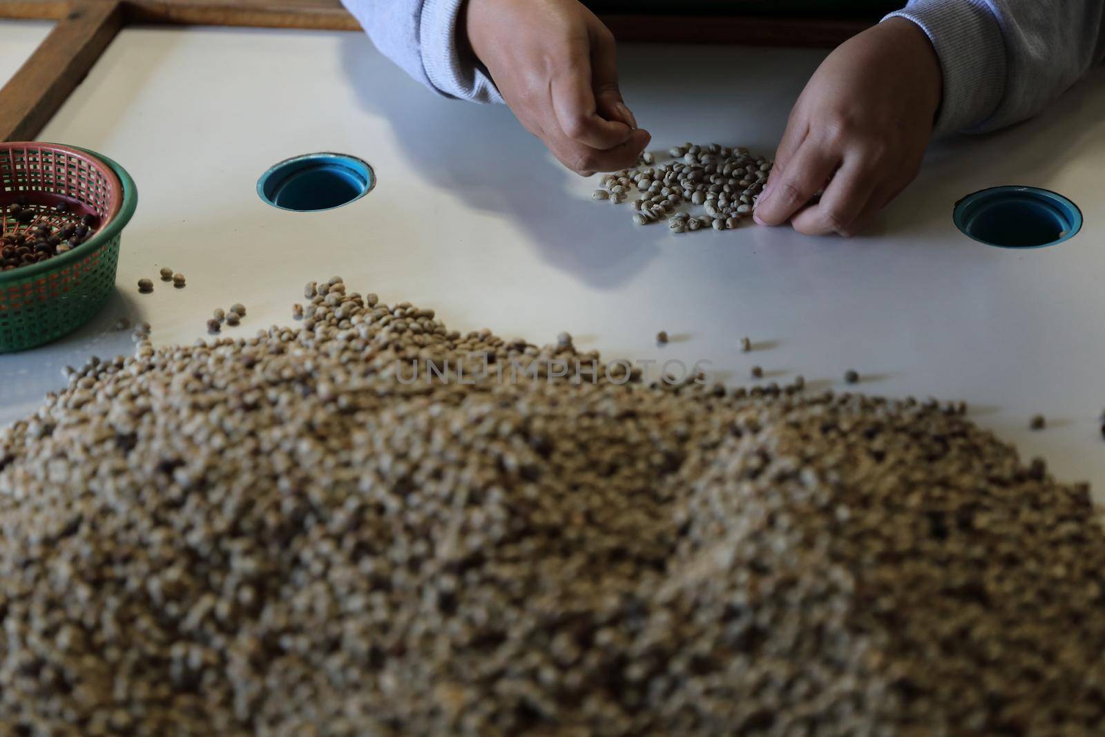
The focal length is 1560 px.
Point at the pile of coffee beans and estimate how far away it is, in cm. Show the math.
Pixel: (690, 187)
Edge pixels: (591, 195), (766, 180)
Span in the image = sqrt((766 - 591)**2 + (195 - 180)**2) = 176 px
Actual span ~ 11.6 cm
Distance from the camera = focal length * actual span / span in the image = 1560 * 11.6 / 176 = 102.8 cm
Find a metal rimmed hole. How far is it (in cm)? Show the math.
Pixel: (1018, 217)
Edge pixels: (953, 215), (1081, 220)
Span in the image = sqrt((1081 - 953)**2 + (220 - 215)**2) = 128 px
Actual span ~ 8.4 cm
Distance from the camera = focal length * actual span / span in the image = 1560 * 8.4 / 128 = 102.4 cm
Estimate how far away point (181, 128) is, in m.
1.126
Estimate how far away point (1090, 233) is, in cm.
98.9
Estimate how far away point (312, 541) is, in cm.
76.1
